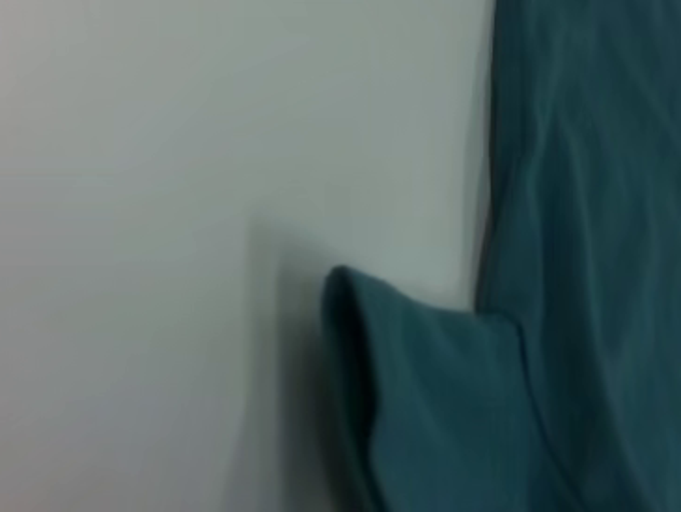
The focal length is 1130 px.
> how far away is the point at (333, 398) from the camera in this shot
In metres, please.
0.22 m
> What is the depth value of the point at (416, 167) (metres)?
0.28 m
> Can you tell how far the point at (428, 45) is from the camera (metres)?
0.31 m
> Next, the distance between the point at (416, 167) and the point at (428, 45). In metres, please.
0.04 m
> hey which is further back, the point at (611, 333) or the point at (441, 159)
the point at (611, 333)
